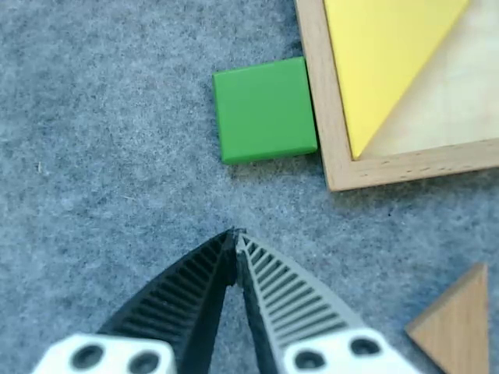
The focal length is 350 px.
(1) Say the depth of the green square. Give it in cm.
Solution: About 12.3 centimetres from the camera.
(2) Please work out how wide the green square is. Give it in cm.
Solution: 3.4 centimetres or so.
